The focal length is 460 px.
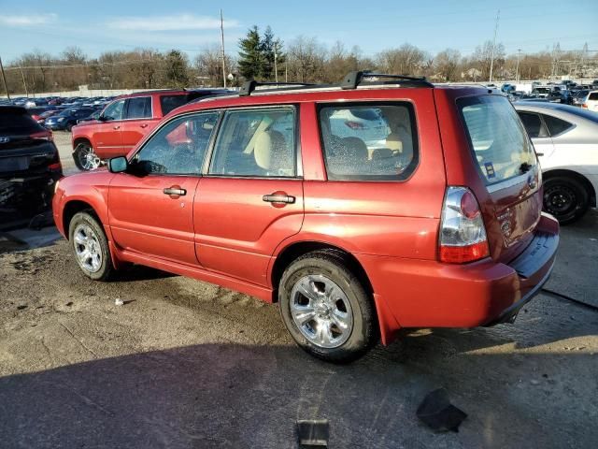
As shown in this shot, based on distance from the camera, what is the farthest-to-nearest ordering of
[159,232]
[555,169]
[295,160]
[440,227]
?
[555,169] > [159,232] > [295,160] > [440,227]

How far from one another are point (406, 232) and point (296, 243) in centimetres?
83

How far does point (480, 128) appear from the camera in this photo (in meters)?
2.94

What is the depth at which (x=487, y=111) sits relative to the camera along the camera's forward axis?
3109mm

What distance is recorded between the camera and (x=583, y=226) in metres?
6.34

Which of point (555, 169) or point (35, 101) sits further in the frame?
point (35, 101)

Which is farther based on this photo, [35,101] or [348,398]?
[35,101]

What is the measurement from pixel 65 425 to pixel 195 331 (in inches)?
48.5

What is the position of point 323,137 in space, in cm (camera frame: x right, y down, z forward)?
(17, -59, 310)

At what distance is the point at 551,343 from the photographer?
3398 mm

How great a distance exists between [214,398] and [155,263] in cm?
174

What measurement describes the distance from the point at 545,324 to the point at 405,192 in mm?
1946

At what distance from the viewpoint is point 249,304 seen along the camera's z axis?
4223mm

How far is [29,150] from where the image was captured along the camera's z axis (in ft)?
22.6

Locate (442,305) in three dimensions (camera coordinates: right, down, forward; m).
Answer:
(0.83, 0.47, 2.66)

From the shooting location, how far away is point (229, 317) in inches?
156

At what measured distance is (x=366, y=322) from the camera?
294 centimetres

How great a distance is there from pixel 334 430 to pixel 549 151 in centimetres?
544

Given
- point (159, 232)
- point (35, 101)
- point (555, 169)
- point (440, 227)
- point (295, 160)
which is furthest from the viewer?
point (35, 101)

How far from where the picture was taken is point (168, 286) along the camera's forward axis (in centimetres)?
470

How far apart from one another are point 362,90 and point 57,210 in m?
3.66

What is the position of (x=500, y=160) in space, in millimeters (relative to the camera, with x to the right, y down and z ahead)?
(1326, -421, 3033)

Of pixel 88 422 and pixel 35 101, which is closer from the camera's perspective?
pixel 88 422
